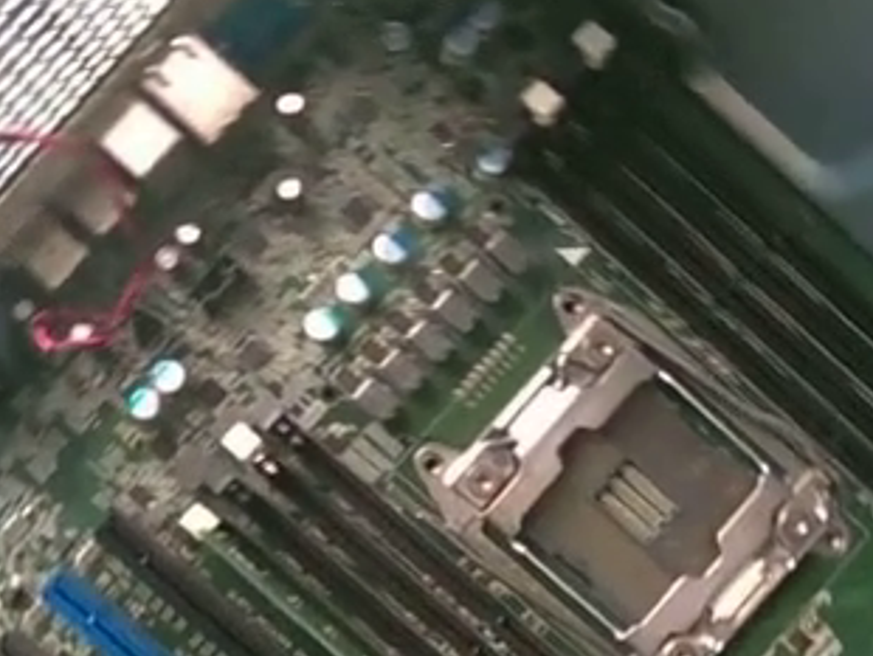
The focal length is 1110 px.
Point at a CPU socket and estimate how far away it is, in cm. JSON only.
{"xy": [663, 522], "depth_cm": 29.6}
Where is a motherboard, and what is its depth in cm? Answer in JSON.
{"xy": [511, 485], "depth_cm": 28.7}
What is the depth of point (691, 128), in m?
0.297
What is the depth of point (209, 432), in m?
0.290
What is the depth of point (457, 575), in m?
0.289
